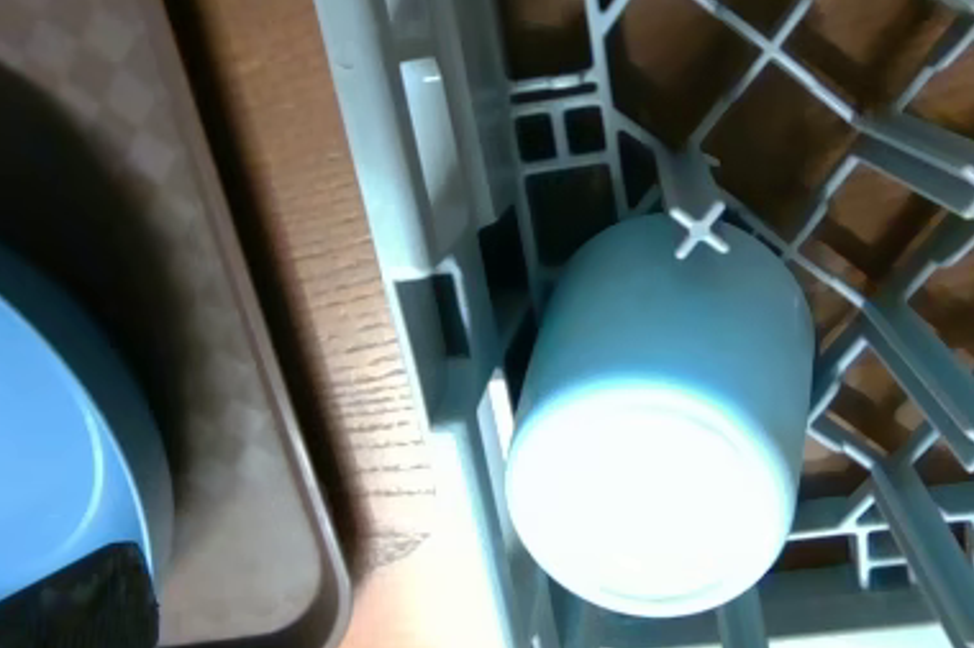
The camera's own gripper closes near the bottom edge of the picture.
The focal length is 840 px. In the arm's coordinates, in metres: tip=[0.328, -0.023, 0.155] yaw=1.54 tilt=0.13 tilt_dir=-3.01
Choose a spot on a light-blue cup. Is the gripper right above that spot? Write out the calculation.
Light-blue cup: at (665, 395)
Spot straight below the gripper: (599, 405)
Error right in the image ~ 0.012 m
Error up in the image ~ 0.002 m
Image right, in the arm's axes = (cos(yaw), sin(yaw)) = (cos(1.54), sin(1.54)) = (0.031, 1.000)
Image up, in the arm's axes = (-sin(yaw), cos(yaw)) = (-1.000, 0.031)
Move = error right * image right + error up * image up = 0.012 * (0.031, 1.000) + 0.002 * (-1.000, 0.031) = (-0.002, 0.012) m
Goal = tip + move = (0.328, -0.023) + (-0.002, 0.012) = (0.326, -0.011) m
Distance to move = sqrt((-0.002)**2 + 0.012**2) = 0.012 m
Lined up (within 0.02 m)? 0.012 < 0.02, so yes
